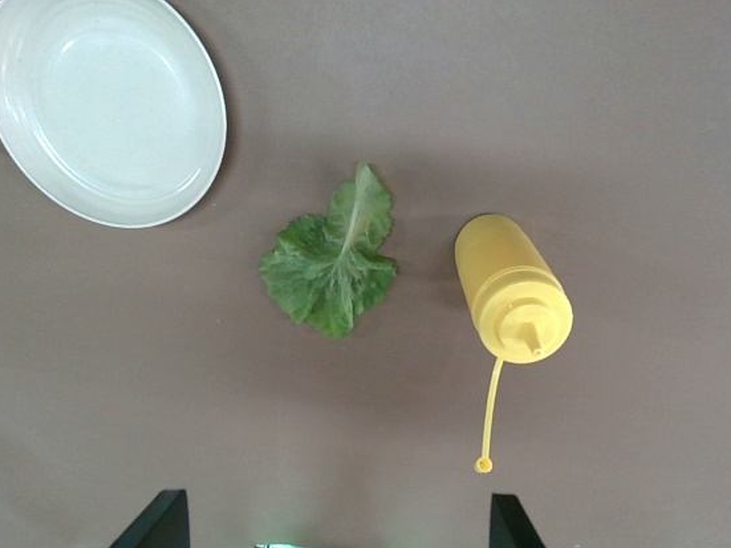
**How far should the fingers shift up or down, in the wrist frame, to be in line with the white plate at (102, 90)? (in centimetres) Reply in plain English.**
Aligning the fingers with the white plate, as seen in the wrist camera, takes a vertical move of 22.1 cm up.

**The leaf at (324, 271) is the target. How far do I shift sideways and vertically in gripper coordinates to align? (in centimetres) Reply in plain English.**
To line the gripper up with the leaf at (324, 271) in its own frame, it should move 3.7 cm left and 6.7 cm up.

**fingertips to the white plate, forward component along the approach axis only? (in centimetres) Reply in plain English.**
The fingertips would come level with the white plate after a forward move of 29.6 cm.

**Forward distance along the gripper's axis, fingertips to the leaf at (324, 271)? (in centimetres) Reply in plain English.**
For the fingertips to be even with the leaf at (324, 271), the arm must advance 32.9 cm.

